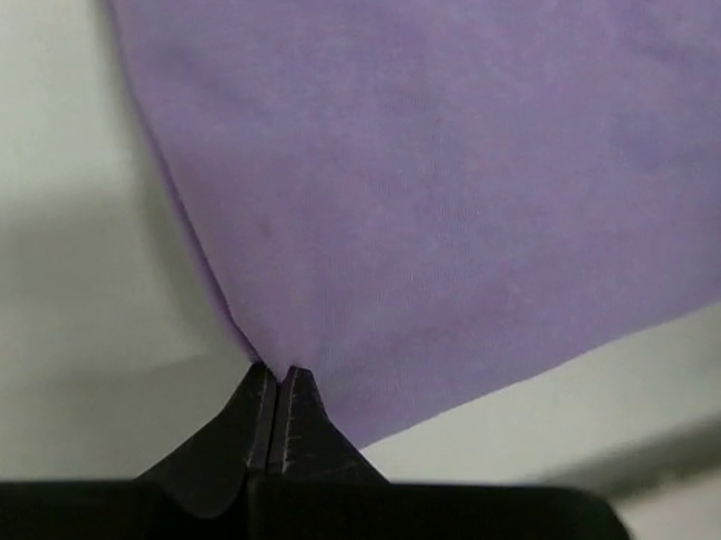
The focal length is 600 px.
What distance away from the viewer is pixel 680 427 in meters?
0.279

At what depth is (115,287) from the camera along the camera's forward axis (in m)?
0.153

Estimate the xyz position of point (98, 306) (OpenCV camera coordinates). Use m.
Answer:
(-0.069, 0.009, 0.152)

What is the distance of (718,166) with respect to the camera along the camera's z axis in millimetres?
228

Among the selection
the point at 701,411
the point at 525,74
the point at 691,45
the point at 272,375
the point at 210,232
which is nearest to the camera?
the point at 272,375

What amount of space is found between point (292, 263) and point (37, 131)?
0.072 metres

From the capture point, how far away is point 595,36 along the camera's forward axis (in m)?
0.193

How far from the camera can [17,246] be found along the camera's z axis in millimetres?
139

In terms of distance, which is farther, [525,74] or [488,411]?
[488,411]

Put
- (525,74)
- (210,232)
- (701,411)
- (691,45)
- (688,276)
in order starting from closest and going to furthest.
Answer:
1. (210,232)
2. (525,74)
3. (691,45)
4. (688,276)
5. (701,411)

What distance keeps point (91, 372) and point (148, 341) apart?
17 mm

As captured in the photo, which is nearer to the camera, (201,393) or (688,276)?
(201,393)

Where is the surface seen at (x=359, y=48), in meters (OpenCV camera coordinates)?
(-0.001, -0.058, 0.162)

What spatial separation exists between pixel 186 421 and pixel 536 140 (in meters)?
0.138

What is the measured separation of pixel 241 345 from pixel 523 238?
0.098 metres

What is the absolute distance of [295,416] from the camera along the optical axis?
0.345ft

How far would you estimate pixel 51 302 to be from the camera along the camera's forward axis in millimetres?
147

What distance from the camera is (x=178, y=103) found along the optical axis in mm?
145

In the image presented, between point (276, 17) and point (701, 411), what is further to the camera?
point (701, 411)

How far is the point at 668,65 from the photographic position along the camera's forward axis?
20.8cm

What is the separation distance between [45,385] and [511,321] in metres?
0.147

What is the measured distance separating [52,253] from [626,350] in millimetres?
210

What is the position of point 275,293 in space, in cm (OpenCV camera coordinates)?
(-2.4, 0.7, 16.9)
